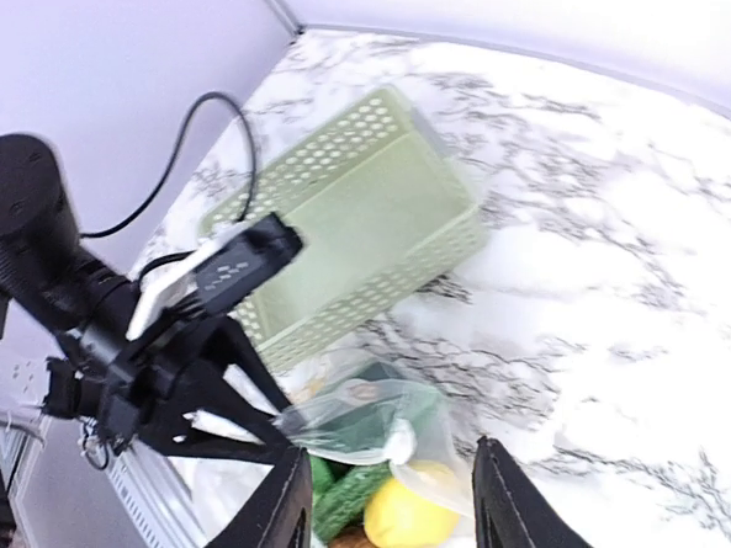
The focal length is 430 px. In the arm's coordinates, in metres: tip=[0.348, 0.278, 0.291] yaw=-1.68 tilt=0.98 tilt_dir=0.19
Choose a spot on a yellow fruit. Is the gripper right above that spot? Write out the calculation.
Yellow fruit: at (401, 520)
Where the gripper would land: (518, 444)
Error right in the picture: about -0.065 m
Error up in the picture: about -0.046 m
Picture right, in the arm's axes = (cos(yaw), sin(yaw)) = (cos(-1.68), sin(-1.68)) = (-0.109, -0.994)
Picture up, in the arm's axes = (-sin(yaw), cos(yaw)) = (0.994, -0.109)
Move = error right * picture right + error up * picture up = -0.065 * (-0.109, -0.994) + (-0.046) * (0.994, -0.109) = (-0.039, 0.070) m
Goal = tip + move = (0.348, 0.278) + (-0.039, 0.070) = (0.309, 0.348) m
Length of the move = sqrt((-0.039)^2 + 0.070^2) = 0.080 m
Lined up (within 0.02 m)? 0.080 >= 0.02, so no
